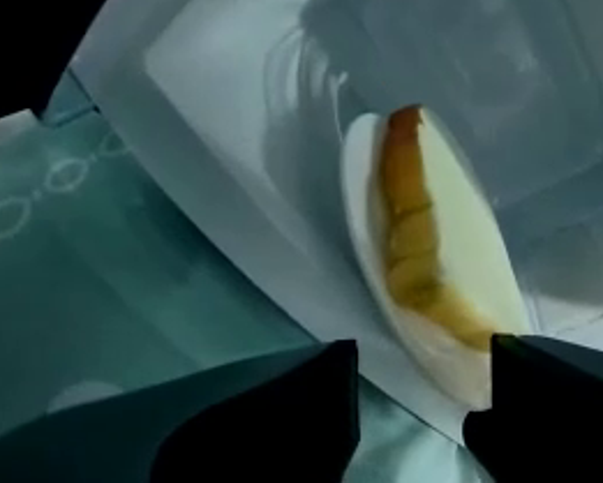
Order the surface at (197, 303) and the surface at (410, 431) by distance to the camera: which is closest?
=> The surface at (197, 303).
Determine the distance from the surface at (470, 98) to the surface at (403, 481). Answer in cm.
=> 32.5 centimeters.
If I'm looking through this camera, how far away is the surface at (262, 257) in cm?
=> 13.9 centimeters.
What depth would a depth sensor at the camera report for the surface at (403, 481) in cm?
=> 18.2 centimeters.
Which has the lower depth value, the surface at (386, 472) or the surface at (470, 98)?
=> The surface at (386, 472).
Along the viewing direction, how far away is the surface at (142, 72) in cm?
=> 10.4 centimeters.
Checking: how far is the surface at (142, 72) from the surface at (262, 257) in cm?
=> 7.6 centimeters.
